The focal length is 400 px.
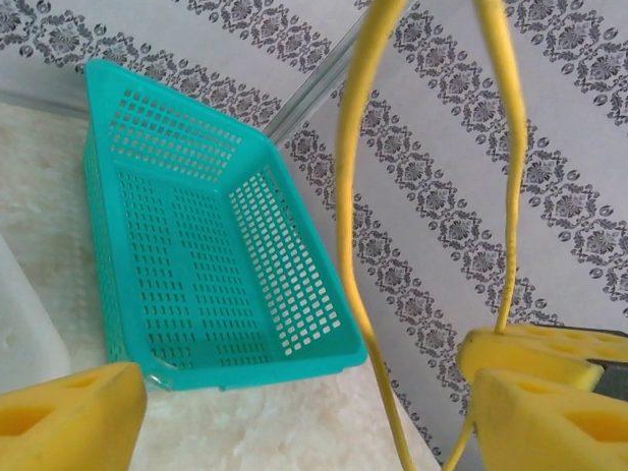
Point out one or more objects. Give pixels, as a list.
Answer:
- yellow cable [347,226]

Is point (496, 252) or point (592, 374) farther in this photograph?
point (496, 252)

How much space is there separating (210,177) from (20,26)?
0.854 feet

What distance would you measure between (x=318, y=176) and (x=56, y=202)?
0.456 metres

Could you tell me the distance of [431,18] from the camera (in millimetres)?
630

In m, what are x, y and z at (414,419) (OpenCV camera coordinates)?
(0.166, 0.305, 0.659)

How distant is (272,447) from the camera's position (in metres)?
0.389

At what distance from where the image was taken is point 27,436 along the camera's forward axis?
0.060 metres

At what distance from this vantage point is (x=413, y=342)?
0.658 m

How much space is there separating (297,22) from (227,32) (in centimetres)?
11.7

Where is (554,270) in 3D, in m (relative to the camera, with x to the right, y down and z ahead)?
(0.328, 0.048, 0.550)

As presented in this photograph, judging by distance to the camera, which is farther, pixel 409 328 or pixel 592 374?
pixel 409 328

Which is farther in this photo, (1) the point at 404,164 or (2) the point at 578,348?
(1) the point at 404,164

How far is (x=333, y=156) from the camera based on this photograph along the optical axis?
73.5 centimetres

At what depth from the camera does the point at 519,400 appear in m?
0.075

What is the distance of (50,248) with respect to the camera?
35.4 cm

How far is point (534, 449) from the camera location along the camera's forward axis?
0.232 ft

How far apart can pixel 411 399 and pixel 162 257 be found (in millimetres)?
469
